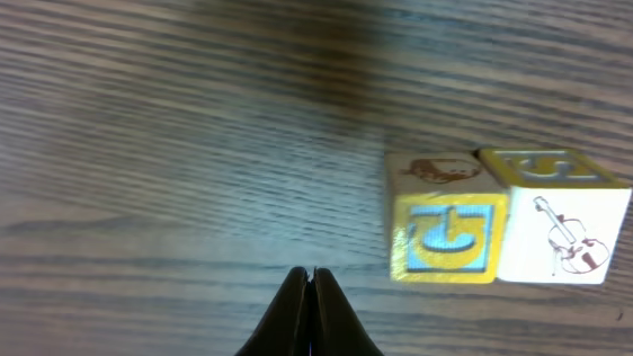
Forward distance along the approach axis, fingertips to the cream picture block at (568,196)? Use meters. Tell me briefly. -> Around 0.009 metres to go.
Point the gripper at the yellow-faced block at (445,196): going by the camera picture, up or down? Tell me briefly. -> Move up in the image.
Where do I need to move, side to side and up and down, to be pointing at the cream picture block at (568,196)? Use meters. Tell me briefly. -> Correction is 0.067 metres right and 0.022 metres up.
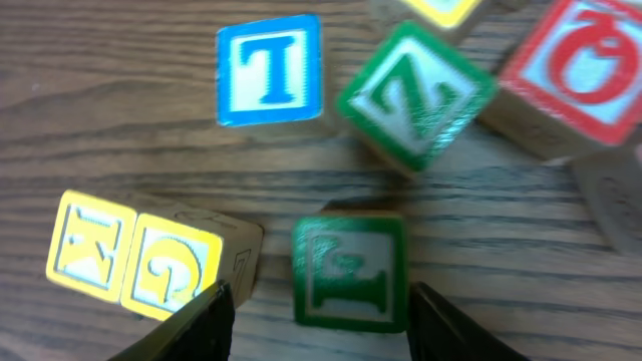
Forward distance along the approach axis, fingertips to the yellow-faced block at (94,221)? Use meters. Tell me briefly. -> Around 0.014 metres to go.
Point the gripper at the red-faced block at (565,108): going by the camera picture, up or down? Tell me briefly. -> Move up in the image.
Where do I need to move, side to side and up and down, to be pointing at the yellow-faced block at (94,221)? Use meters. Tell me briefly. -> Correction is 0.070 metres left and 0.017 metres up.
